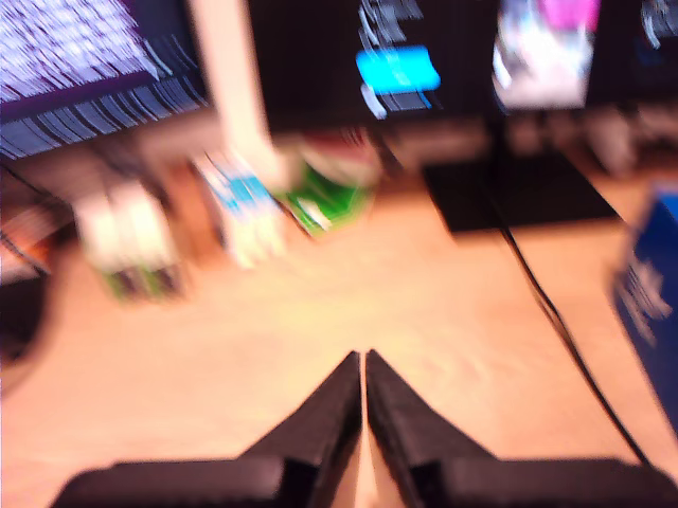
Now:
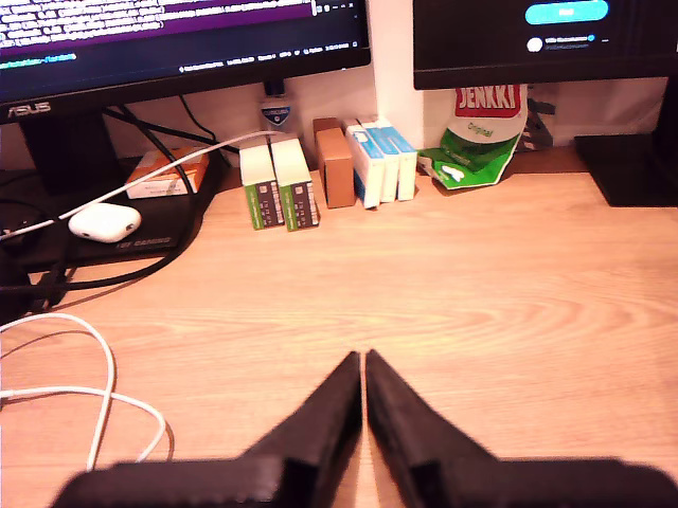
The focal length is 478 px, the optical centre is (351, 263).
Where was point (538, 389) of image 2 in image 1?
hidden
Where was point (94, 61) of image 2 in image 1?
out of view
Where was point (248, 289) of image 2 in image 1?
[128, 395]
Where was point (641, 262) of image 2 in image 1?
[484, 312]
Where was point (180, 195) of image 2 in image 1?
[31, 280]
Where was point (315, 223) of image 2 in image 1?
[189, 299]
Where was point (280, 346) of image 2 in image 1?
hidden
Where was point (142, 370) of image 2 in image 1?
out of view
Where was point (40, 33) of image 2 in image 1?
out of view
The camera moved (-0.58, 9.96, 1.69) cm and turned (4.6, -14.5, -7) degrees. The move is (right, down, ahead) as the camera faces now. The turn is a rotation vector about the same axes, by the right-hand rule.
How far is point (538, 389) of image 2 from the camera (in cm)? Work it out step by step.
Same point in image 1: hidden, so can't triangulate
Estimated depth ≈ 27.6 cm
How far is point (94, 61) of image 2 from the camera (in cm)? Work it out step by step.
Same point in image 1: out of view, so can't triangulate
Estimated depth ≈ 43.6 cm
